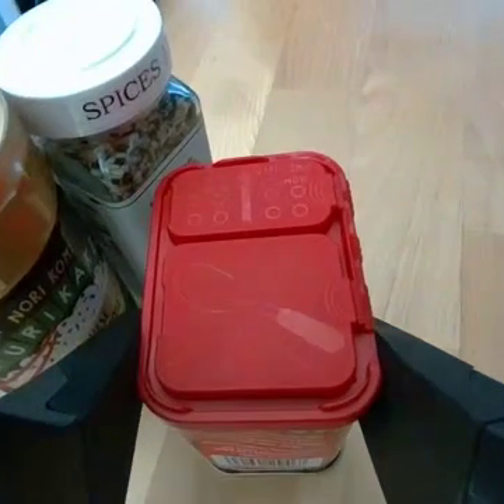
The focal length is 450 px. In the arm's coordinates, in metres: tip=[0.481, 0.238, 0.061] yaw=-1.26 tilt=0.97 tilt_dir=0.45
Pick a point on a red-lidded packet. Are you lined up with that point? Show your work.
Red-lidded packet: at (258, 303)
Where the gripper would land if lowered vertically: (235, 335)
Error right in the image ~ 0.007 m
Error up in the image ~ -0.001 m
Image right, in the arm's axes = (cos(yaw), sin(yaw)) = (cos(-1.26), sin(-1.26)) = (0.306, -0.952)
Image up, in the arm's axes = (-sin(yaw), cos(yaw)) = (0.952, 0.306)
Move = error right * image right + error up * image up = 0.007 * (0.306, -0.952) + (-0.001) * (0.952, 0.306) = (0.001, -0.007) m
New position = tip + move = (0.481, 0.238) + (0.001, -0.007) = (0.482, 0.231) m
Length of the move = sqrt(0.001**2 + (-0.007)**2) = 0.007 m
Lined up (within 0.02 m)? 0.007 < 0.02, so yes
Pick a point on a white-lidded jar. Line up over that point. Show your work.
White-lidded jar: at (95, 70)
Where the gripper would land if lowered vertically: (235, 335)
Error right in the image ~ -0.023 m
Error up in the image ~ 0.046 m
Image right, in the arm's axes = (cos(yaw), sin(yaw)) = (cos(-1.26), sin(-1.26)) = (0.306, -0.952)
Image up, in the arm's axes = (-sin(yaw), cos(yaw)) = (0.952, 0.306)
Move = error right * image right + error up * image up = -0.023 * (0.306, -0.952) + 0.046 * (0.952, 0.306) = (0.037, 0.036) m
New position = tip + move = (0.481, 0.238) + (0.037, 0.036) = (0.518, 0.274) m
Length of the move = sqrt(0.037**2 + 0.036**2) = 0.052 m
Lined up to begin with (within 0.02 m)? 0.052 >= 0.02, so no
